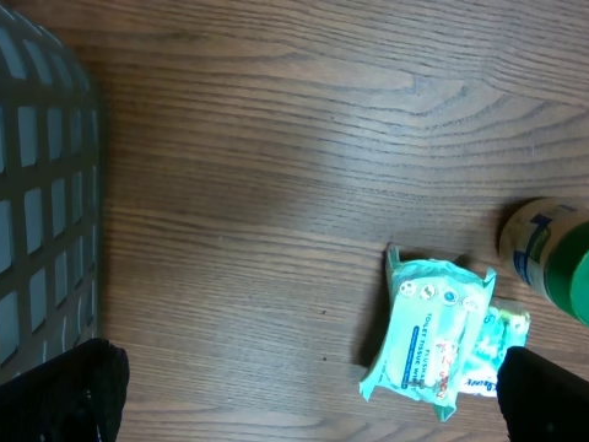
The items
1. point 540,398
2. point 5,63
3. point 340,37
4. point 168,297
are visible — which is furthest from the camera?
point 168,297

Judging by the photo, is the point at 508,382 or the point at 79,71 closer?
the point at 508,382

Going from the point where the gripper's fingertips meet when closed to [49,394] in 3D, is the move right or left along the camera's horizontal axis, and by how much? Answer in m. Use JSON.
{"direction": "left", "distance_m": 0.047}

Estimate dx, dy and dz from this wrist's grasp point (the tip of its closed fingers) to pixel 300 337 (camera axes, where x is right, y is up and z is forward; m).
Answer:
(0.002, -0.059, 0.224)

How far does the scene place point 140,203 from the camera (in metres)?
0.290

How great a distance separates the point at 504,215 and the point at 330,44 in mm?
179

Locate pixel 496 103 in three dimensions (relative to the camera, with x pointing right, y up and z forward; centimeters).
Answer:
(14.2, 8.3, 27.5)

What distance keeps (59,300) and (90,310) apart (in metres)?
0.065

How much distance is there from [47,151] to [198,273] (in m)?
0.149

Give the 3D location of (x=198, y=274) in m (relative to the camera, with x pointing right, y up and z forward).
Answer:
(-0.073, -0.040, 0.304)

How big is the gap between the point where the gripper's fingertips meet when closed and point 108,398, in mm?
47

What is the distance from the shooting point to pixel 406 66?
0.880 ft

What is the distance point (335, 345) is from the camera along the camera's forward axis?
322mm

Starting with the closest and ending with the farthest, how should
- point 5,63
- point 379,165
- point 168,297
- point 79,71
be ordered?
point 5,63 < point 79,71 < point 379,165 < point 168,297

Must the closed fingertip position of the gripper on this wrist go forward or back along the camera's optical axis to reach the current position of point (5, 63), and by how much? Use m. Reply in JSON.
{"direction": "forward", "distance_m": 0.049}

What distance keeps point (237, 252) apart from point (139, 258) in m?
0.073

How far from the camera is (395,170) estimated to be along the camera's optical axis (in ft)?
0.939

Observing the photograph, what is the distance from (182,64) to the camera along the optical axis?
266 millimetres

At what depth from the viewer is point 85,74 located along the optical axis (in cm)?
23.8

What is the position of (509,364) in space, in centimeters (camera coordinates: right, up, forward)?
(4.9, -3.3, 8.9)

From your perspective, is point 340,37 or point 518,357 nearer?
point 518,357

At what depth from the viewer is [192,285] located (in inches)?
12.08

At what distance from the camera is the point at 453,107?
275 millimetres

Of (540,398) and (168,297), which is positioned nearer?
(540,398)

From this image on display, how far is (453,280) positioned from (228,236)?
16.4 cm

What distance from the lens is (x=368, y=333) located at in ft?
1.049

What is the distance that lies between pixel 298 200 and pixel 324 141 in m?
0.046
